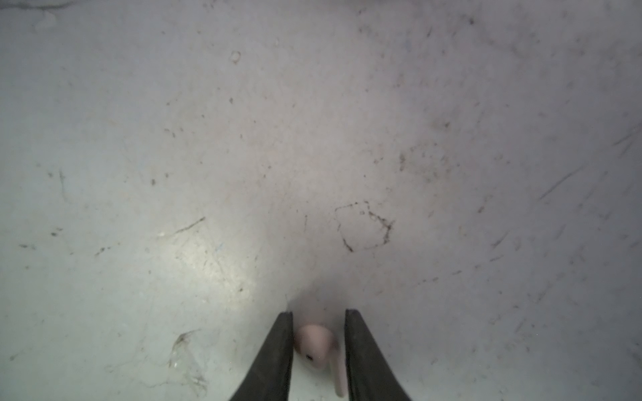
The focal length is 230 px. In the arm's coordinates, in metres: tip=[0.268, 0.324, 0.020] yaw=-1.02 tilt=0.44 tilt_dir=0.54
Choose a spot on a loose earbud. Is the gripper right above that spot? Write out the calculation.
Loose earbud: at (313, 342)
Where the gripper would land: (318, 320)
Gap right in the image: about -0.002 m
Gap up in the image: about -0.007 m
Image right, in the arm's axes = (cos(yaw), sin(yaw)) = (cos(-1.02), sin(-1.02)) = (0.523, -0.852)
Image up, in the arm's axes = (-sin(yaw), cos(yaw)) = (0.852, 0.523)
Move = gap right * image right + gap up * image up = -0.002 * (0.523, -0.852) + (-0.007) * (0.852, 0.523) = (-0.007, -0.002) m
Target = tip + move = (0.268, 0.324) + (-0.007, -0.002) = (0.261, 0.322) m
Distance to move = sqrt((-0.007)^2 + (-0.002)^2) = 0.007 m
Lined up (within 0.02 m)? 0.007 < 0.02, so yes
